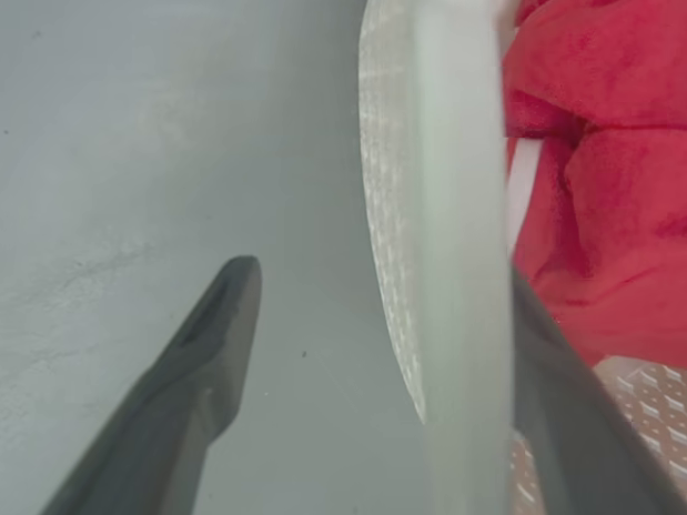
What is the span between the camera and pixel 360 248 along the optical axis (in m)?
0.256

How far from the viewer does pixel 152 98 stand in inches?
9.05

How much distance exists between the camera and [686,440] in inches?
8.86

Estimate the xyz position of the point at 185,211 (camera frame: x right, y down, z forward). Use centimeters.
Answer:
(-6.9, -2.1, 24.4)

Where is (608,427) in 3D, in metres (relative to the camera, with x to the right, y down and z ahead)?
(0.031, 0.020, 0.062)

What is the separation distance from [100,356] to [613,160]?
230mm

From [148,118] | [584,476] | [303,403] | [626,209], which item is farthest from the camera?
[303,403]

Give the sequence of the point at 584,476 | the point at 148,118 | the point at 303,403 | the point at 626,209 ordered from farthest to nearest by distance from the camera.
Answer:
the point at 303,403 > the point at 148,118 > the point at 626,209 > the point at 584,476

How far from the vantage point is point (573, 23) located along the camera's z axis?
0.614 ft

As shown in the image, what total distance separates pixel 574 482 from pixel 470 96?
0.165 feet

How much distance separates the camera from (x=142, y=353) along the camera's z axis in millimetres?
258

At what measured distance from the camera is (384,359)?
0.273 meters

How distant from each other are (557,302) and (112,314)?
0.190 metres

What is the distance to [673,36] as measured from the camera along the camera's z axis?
17.8 cm

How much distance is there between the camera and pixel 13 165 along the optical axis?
232 mm

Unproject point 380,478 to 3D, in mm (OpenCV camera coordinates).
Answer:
(20, 117, 292)

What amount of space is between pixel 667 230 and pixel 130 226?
212 millimetres

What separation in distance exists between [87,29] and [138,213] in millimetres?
77

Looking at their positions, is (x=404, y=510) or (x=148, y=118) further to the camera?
(x=404, y=510)

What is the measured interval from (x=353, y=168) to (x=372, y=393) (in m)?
0.114

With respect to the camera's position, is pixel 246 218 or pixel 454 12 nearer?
pixel 454 12

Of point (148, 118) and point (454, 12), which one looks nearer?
point (454, 12)

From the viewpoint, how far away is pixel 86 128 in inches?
9.08
